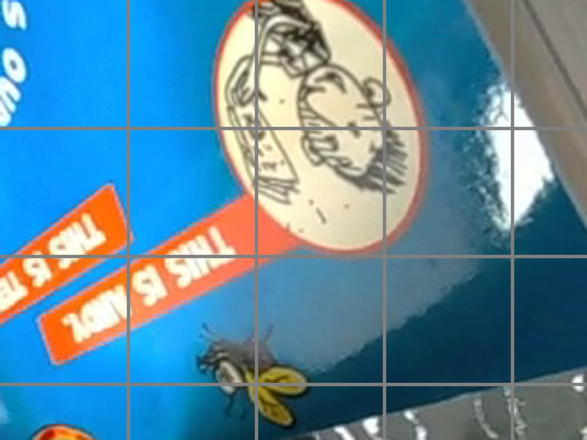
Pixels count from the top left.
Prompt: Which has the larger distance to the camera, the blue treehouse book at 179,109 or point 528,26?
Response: the blue treehouse book at 179,109

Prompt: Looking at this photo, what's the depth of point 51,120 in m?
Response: 0.106 meters

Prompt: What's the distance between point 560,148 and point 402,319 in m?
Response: 0.022 meters

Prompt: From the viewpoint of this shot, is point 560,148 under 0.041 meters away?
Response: no

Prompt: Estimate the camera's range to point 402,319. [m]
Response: 0.084 meters

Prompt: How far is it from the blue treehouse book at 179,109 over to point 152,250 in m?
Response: 0.019 meters

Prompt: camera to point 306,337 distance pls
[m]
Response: 0.093 meters

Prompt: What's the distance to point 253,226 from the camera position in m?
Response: 0.092 meters

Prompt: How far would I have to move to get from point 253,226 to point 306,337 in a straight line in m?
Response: 0.013 meters

